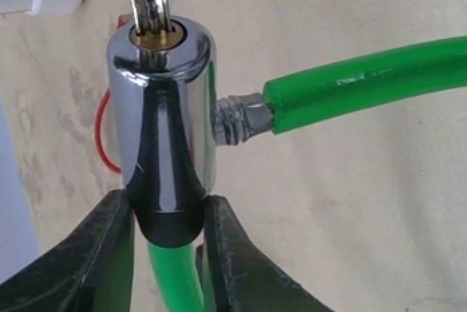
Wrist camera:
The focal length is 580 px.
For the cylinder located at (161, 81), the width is 1.9 cm.
